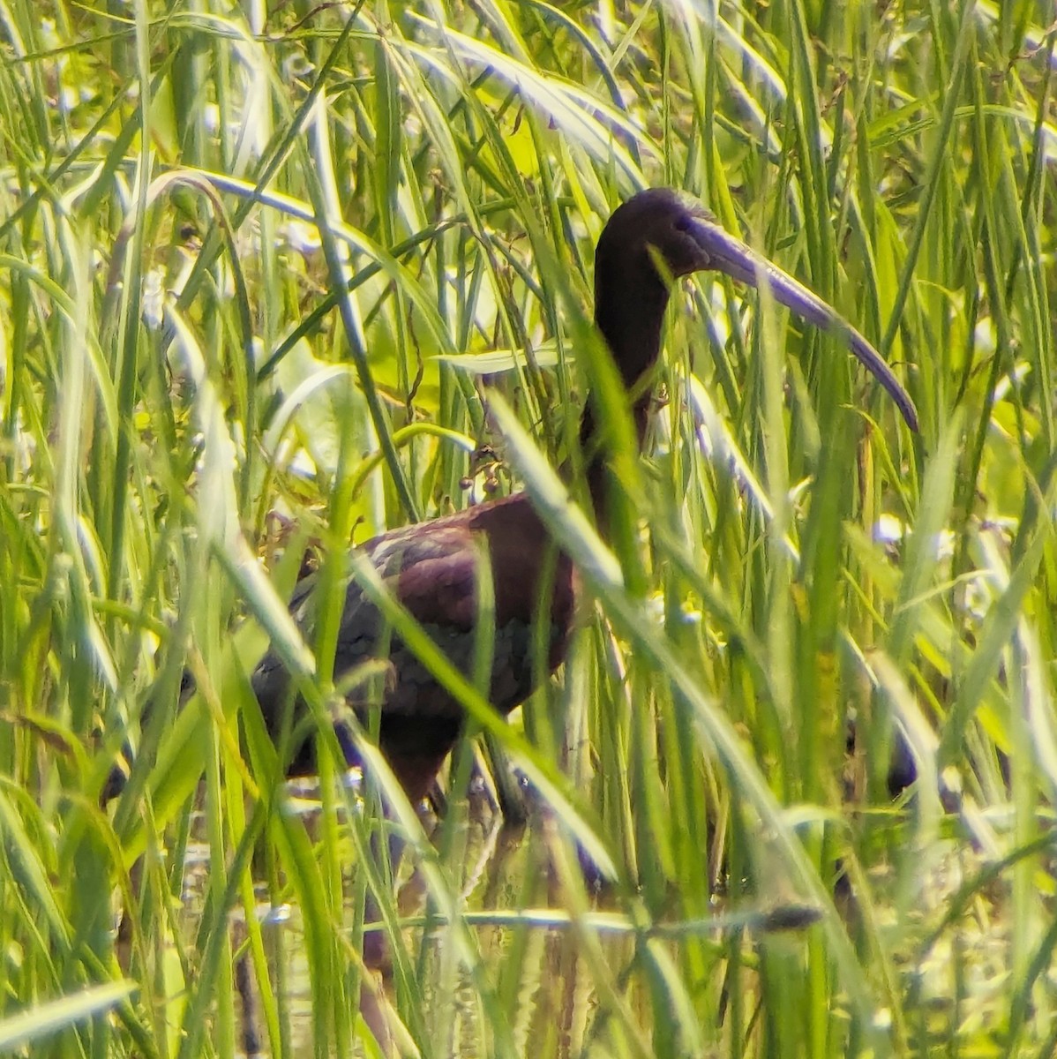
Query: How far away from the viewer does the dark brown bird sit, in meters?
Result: Roughly 1.29 m from the viewpoint.
